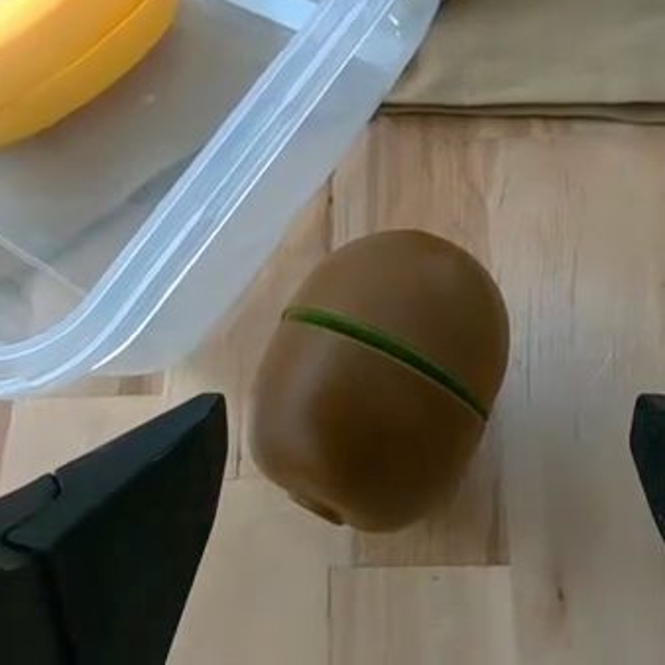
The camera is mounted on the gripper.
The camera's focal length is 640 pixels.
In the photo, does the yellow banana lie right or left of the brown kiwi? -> left
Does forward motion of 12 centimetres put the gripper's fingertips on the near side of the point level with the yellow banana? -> nope
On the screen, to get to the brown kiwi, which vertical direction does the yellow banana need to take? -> down
